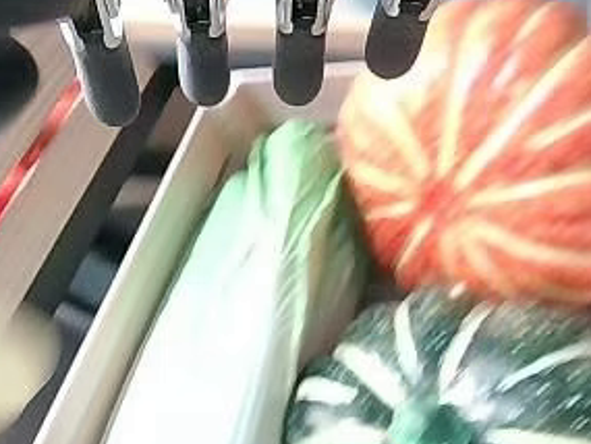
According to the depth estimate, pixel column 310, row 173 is 48 cm from the camera.
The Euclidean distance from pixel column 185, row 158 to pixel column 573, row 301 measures 31 cm.
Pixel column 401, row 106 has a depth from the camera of 44 cm.
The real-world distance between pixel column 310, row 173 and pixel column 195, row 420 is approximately 19 cm.
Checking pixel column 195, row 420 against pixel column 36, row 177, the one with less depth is pixel column 195, row 420.
